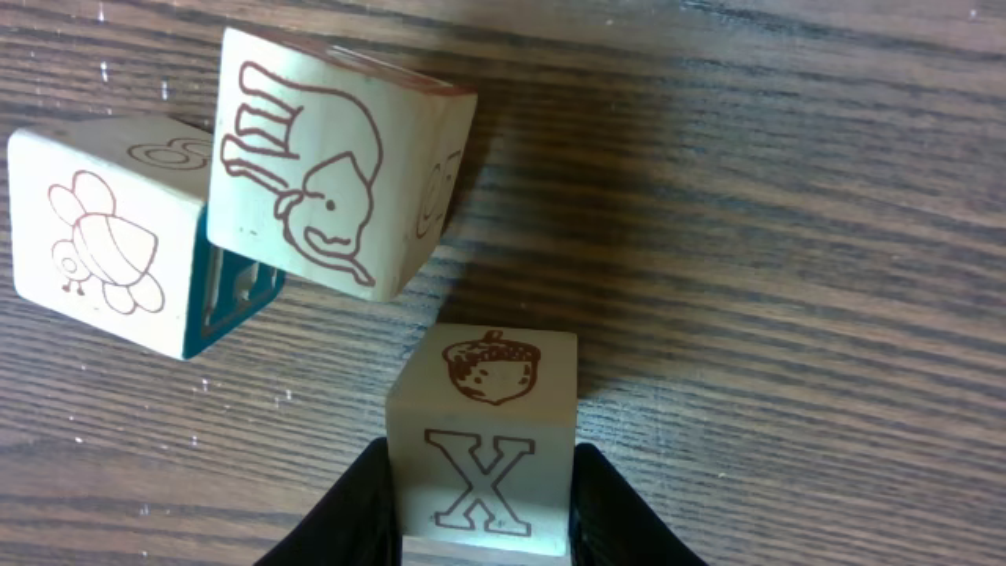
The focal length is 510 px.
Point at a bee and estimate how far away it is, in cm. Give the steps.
Position in the image: (107, 236)
Endpoints: (97, 175), (111, 308)
Apparent span = sqrt((111 - 97)**2 + (308 - 175)**2) = 134 px
Physical span ~ 2.1 cm
Distance = focal length * physical span / apparent span = 510 * 2.1 / 134 = 8.0 cm
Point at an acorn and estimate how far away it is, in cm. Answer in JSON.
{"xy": [494, 370], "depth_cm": 9.0}
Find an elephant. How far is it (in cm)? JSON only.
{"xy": [340, 165], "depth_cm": 6.7}
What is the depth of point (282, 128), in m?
0.067
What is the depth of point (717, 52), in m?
0.083
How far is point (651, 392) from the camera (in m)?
0.106
